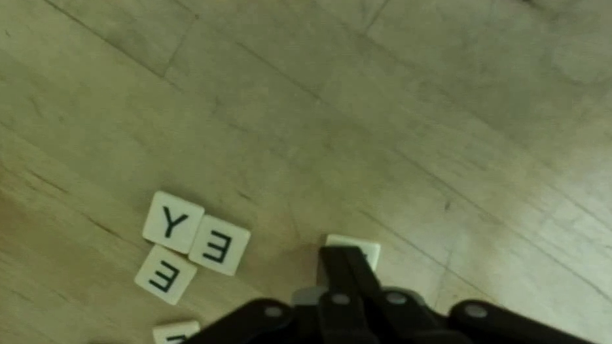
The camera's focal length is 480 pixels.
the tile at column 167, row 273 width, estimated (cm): 2
